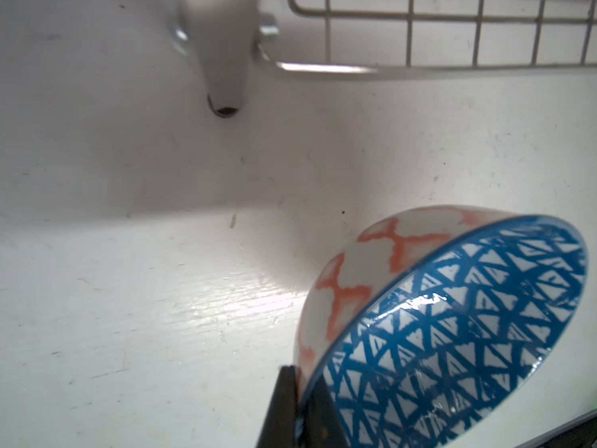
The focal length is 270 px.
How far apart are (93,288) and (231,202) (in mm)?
81

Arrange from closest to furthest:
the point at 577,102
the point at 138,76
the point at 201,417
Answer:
1. the point at 138,76
2. the point at 201,417
3. the point at 577,102

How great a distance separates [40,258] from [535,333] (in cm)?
23.1

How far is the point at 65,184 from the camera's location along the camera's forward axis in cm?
12.5

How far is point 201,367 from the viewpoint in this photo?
0.551ft

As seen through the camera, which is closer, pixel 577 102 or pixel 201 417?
pixel 201 417

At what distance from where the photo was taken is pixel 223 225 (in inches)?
5.91

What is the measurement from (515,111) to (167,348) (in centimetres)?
27.0

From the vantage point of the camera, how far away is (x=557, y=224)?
8.4 cm

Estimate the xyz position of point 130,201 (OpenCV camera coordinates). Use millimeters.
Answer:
(-83, -10, 134)

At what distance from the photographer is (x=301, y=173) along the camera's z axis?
0.155 meters

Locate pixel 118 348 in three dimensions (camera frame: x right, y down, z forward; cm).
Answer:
(-10.0, 6.4, 15.0)

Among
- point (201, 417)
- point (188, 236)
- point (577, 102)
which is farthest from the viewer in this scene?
point (577, 102)

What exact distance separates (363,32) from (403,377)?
168 mm

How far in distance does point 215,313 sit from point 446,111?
18.7 cm

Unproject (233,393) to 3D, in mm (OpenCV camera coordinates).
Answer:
(-43, 105, 180)

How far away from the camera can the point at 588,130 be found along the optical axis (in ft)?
0.705

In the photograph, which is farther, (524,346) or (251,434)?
(251,434)

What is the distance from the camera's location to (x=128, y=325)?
149 mm

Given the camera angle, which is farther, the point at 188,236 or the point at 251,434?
the point at 251,434

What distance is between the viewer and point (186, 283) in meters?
0.152

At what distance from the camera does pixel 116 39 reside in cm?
11.7

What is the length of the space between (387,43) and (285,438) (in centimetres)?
17.3
